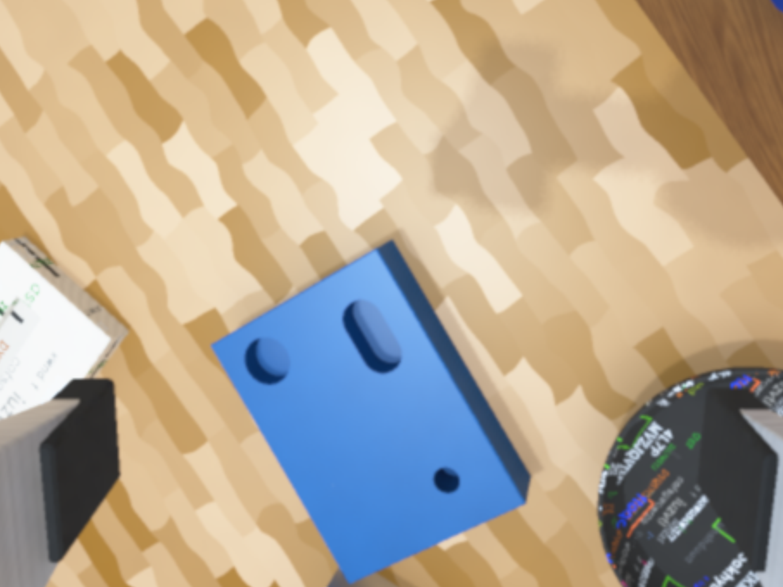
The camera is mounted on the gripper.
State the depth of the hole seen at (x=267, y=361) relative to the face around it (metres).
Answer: Roughly 0.01 meters
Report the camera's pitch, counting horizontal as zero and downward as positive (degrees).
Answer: Roughly 70 degrees
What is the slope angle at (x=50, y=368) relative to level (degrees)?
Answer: Roughly 0 degrees
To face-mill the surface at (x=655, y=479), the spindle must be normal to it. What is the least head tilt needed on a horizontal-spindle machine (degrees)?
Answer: Roughly 90 degrees
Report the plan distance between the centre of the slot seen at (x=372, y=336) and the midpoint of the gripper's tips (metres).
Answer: Roughly 0.05 meters
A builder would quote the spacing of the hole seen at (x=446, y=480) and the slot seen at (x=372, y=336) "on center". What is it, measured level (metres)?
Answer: Roughly 0.05 meters
